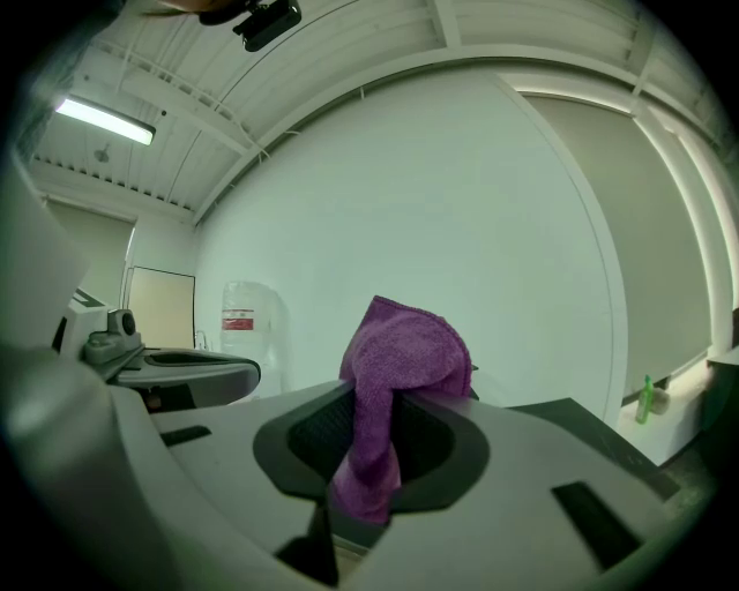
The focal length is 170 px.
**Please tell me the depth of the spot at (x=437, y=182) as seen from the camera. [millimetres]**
596 mm

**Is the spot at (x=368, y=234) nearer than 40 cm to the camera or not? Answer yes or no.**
No

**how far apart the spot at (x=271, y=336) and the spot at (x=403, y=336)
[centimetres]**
105.5 cm

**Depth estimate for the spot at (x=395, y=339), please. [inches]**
3.9 in

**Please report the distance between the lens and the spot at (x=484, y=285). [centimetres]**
50.7 cm

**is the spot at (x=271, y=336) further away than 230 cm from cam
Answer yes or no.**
No

